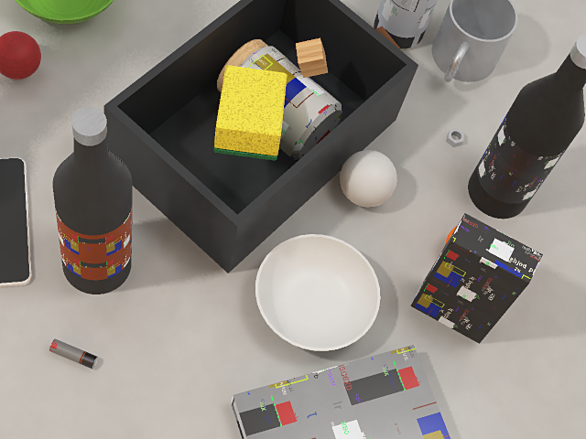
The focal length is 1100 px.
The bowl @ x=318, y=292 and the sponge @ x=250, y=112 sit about 22 cm from each other.
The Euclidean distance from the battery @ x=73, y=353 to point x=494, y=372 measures 46 cm.
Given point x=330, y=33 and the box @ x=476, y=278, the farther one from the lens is point x=330, y=33.
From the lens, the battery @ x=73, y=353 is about 116 cm away.
